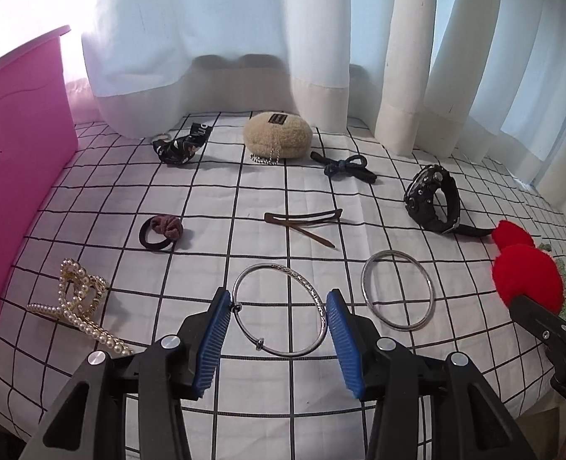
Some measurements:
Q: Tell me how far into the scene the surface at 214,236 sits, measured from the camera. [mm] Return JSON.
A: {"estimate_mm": 209}
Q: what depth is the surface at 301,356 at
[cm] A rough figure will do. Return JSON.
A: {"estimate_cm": 16}
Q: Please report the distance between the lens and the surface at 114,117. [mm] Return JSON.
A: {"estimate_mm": 276}
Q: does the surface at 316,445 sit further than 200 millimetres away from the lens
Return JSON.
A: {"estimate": false}
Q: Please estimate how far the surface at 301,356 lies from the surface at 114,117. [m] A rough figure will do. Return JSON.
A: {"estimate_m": 0.37}
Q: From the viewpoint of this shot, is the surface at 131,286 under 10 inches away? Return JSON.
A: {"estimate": true}
